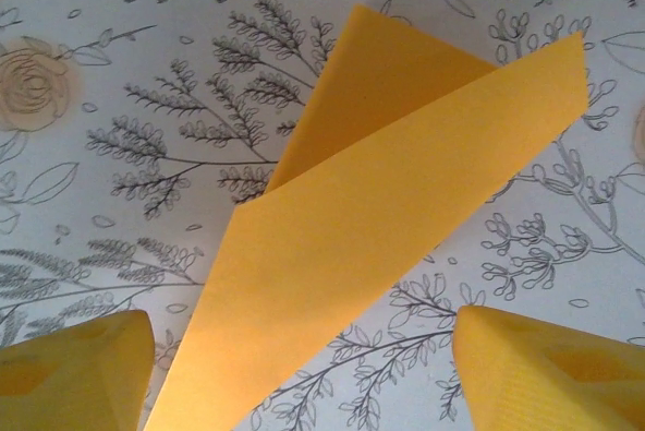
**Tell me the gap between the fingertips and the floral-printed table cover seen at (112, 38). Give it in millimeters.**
around 107 millimeters

